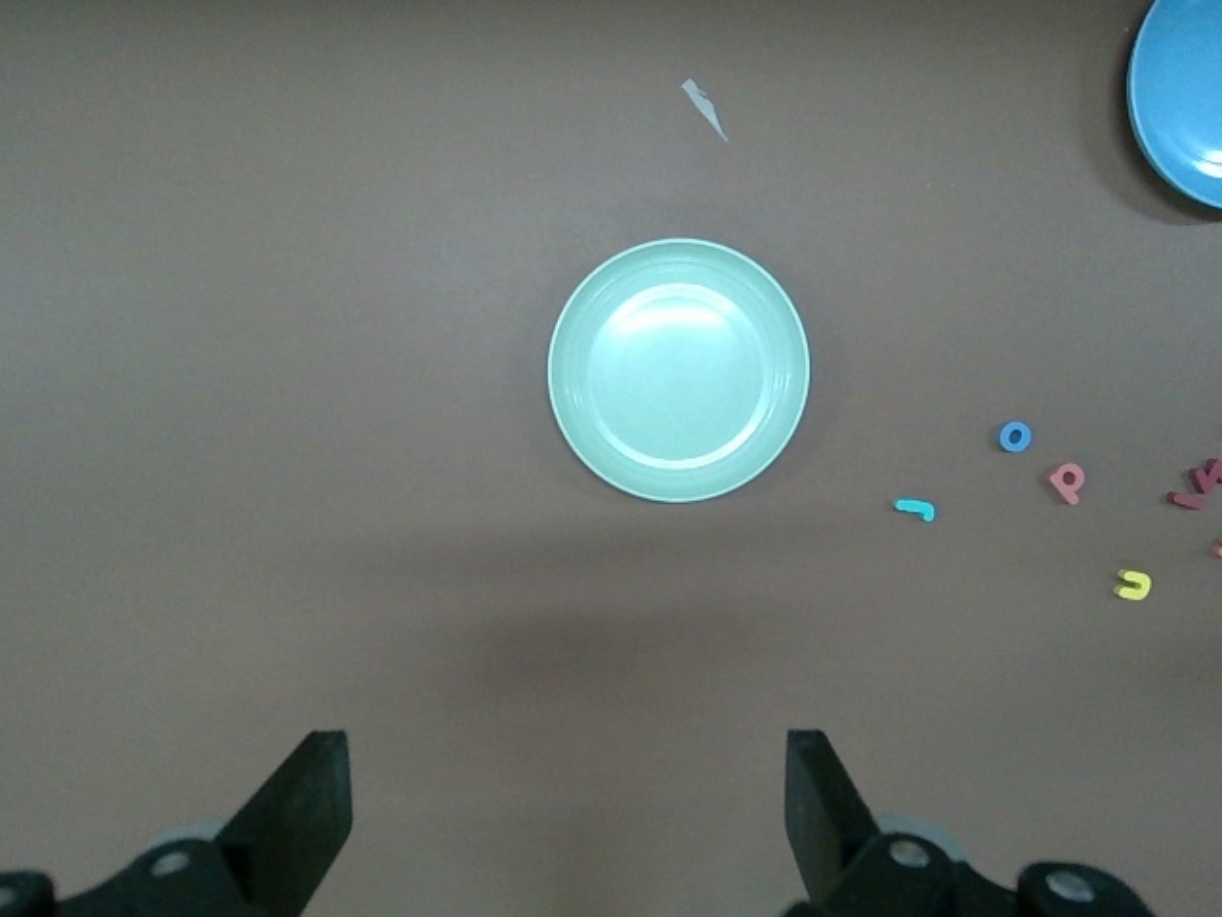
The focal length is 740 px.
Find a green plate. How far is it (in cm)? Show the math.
Pixel: (680, 358)
Endpoints: (678, 239), (678, 501)
Size in the image = 501 - 239 = 262 px
True size ≈ 19.7 cm
Depth = focal length * true size / size in the image = 740 * 19.7 / 262 = 55.6 cm
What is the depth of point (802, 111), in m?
0.559
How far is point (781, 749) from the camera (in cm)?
62.1
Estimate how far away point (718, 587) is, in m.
0.604
